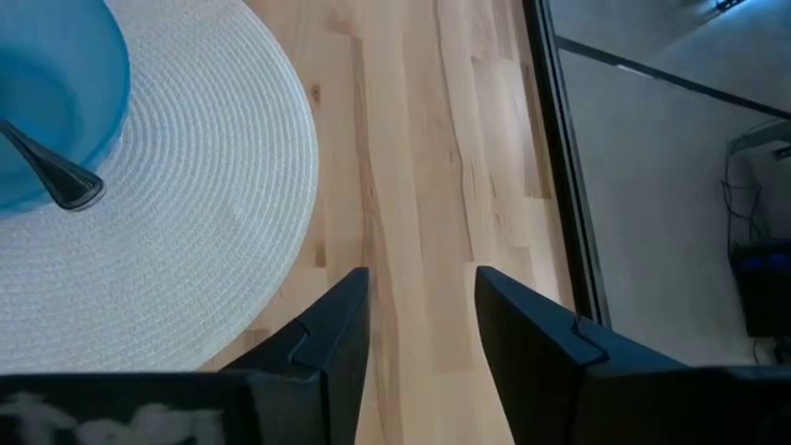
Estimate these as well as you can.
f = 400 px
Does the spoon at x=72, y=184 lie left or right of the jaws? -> left
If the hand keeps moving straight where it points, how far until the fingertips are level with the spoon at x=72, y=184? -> 3.6 inches
